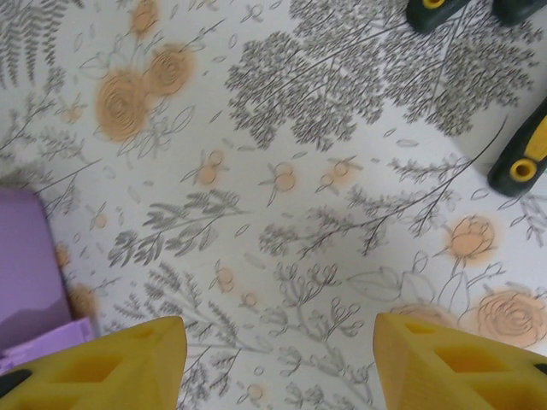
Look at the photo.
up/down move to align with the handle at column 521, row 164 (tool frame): 3.1 cm up.
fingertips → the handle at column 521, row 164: 11.6 cm.
